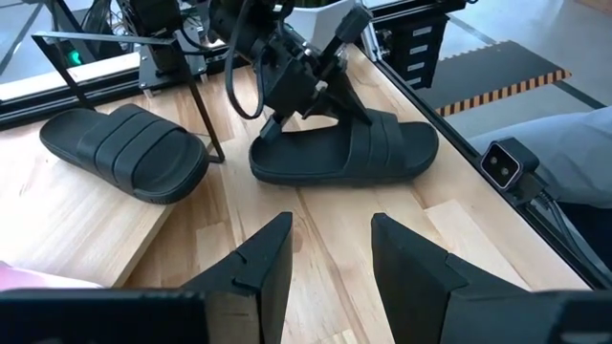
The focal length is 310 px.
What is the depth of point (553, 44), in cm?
207.5
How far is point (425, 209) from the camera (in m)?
0.377
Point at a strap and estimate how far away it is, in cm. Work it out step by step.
Location: (156, 132)
Endpoints: (117, 181), (170, 122)
Span in the image = sqrt((170 - 117)^2 + (181 - 122)^2) = 79 px
Real span: about 9.2 cm
Distance = focal length * real span / span in the image = 310 * 9.2 / 79 = 36.1 cm
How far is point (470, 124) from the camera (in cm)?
170.4
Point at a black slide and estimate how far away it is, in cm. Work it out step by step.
Location: (128, 146)
Endpoints: (107, 180), (144, 110)
Span in the image = sqrt((144 - 107)^2 + (180 - 110)^2) = 79 px
Real span: about 9.7 cm
Distance = focal length * real span / span in the image = 310 * 9.7 / 79 = 38.1 cm
